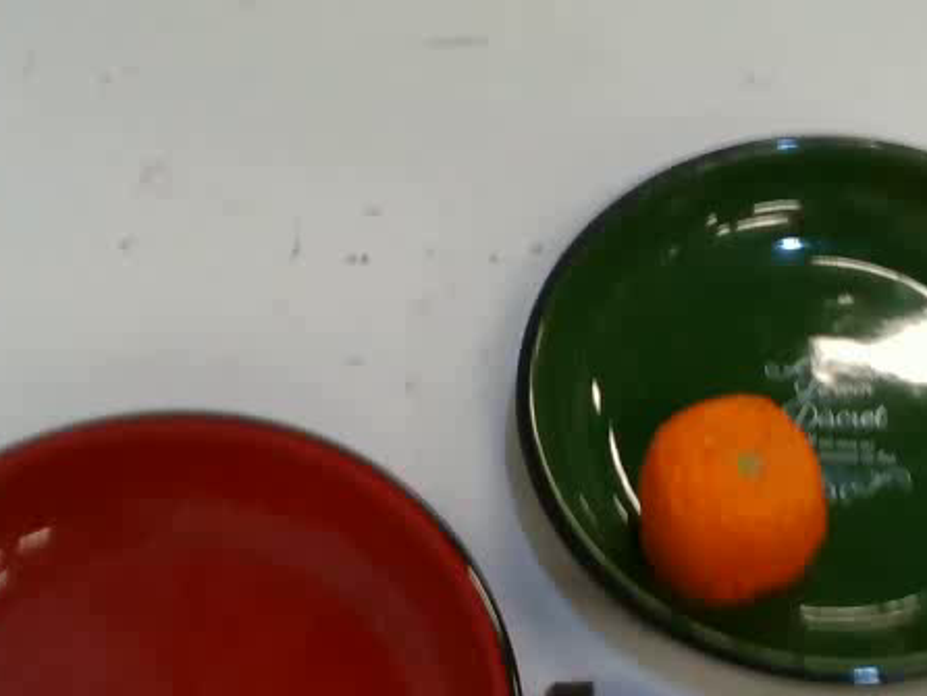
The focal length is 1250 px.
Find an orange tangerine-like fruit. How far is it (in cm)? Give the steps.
Pixel: (732, 499)
Endpoints: (728, 395), (738, 601)
Size in the image = sqrt((738 - 728)**2 + (601 - 395)**2) = 206 px
True size ~ 6.9 cm
Depth = focal length * true size / size in the image = 1250 * 6.9 / 206 = 41.9 cm
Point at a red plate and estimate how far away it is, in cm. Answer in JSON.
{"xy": [244, 655], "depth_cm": 42.3}
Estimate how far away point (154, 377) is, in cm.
48.2
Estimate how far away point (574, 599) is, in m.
0.438
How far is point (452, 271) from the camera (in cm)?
50.6
